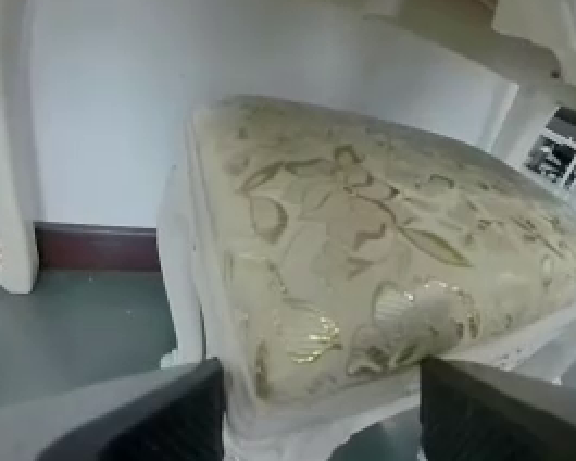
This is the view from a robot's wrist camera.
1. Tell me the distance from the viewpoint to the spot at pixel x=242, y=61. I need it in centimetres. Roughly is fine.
approximately 45 centimetres
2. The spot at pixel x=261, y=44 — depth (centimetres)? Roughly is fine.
approximately 44 centimetres
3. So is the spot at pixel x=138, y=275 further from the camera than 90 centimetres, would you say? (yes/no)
no
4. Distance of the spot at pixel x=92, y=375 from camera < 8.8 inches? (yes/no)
no
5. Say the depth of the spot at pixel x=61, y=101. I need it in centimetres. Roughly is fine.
approximately 41 centimetres
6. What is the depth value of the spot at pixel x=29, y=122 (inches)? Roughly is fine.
approximately 16 inches
